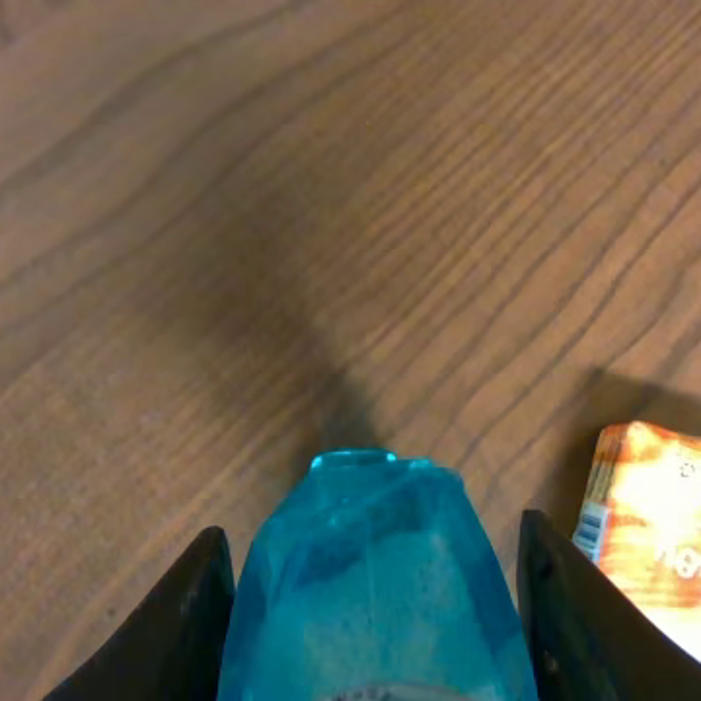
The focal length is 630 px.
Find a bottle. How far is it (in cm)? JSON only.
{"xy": [372, 612], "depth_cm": 7.2}
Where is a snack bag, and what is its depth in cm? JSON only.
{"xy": [692, 507], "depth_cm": 18.2}
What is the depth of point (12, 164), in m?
0.22
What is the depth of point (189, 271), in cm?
21.4
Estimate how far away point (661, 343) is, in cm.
21.5
